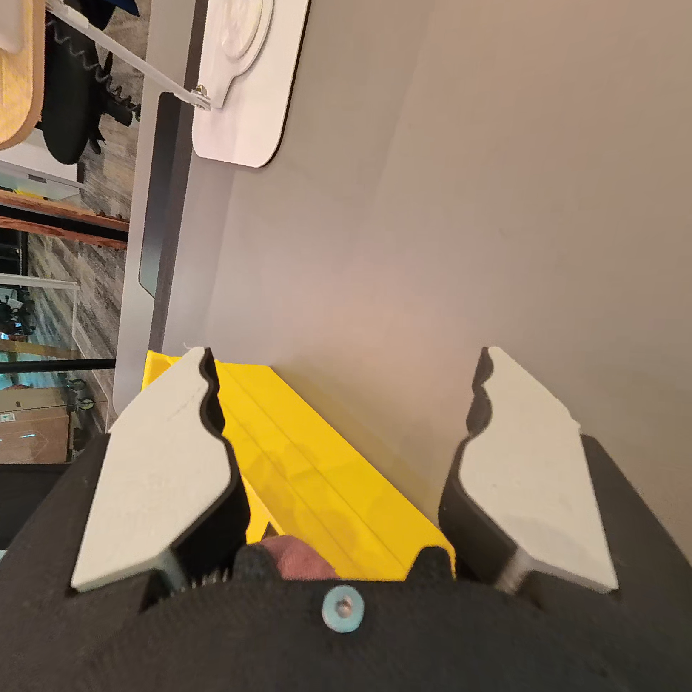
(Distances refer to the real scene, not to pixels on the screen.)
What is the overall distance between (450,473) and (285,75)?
343 millimetres

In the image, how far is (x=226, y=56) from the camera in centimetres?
35.0

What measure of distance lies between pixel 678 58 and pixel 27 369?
1.945 metres

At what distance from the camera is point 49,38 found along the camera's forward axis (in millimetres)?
1325

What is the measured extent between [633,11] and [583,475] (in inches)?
7.83

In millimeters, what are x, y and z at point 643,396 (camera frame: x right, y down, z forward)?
(130, 23, 148)

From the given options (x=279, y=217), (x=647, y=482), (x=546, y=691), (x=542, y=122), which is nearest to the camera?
(x=546, y=691)

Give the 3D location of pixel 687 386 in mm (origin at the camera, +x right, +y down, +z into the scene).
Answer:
(139, 18, 139)

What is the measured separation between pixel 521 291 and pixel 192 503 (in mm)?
178

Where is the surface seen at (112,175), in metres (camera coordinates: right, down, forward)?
(-1.787, -1.282, 2.733)

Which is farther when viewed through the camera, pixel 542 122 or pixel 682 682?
pixel 542 122

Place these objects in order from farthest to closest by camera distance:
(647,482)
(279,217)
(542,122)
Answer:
(279,217) → (542,122) → (647,482)

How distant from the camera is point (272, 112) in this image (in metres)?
0.311

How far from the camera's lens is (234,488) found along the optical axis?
69 millimetres

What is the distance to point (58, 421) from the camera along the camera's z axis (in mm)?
3070

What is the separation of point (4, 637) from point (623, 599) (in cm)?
9.3

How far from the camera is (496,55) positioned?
19.1cm

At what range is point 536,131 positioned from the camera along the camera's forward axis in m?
0.178

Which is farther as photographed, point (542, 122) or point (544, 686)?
point (542, 122)

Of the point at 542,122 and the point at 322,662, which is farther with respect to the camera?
the point at 542,122

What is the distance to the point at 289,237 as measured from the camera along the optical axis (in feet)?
0.995

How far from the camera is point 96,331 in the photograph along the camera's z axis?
3183 millimetres

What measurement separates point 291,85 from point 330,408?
0.871ft
